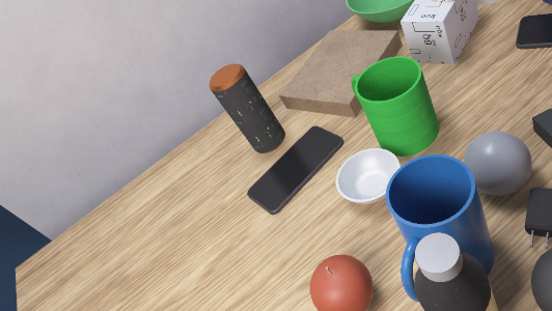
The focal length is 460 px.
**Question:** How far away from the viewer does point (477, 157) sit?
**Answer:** The camera is 17.3 inches from point (477, 157).

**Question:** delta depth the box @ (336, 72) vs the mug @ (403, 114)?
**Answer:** Roughly 7.1 inches farther from the camera.

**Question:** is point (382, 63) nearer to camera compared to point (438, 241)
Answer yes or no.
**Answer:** no

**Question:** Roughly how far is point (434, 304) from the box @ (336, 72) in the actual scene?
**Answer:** Best guess: 17.3 inches.

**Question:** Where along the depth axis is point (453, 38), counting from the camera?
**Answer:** I'd estimate 24.2 inches.

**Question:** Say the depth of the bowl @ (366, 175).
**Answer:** Looks like 22.3 inches.

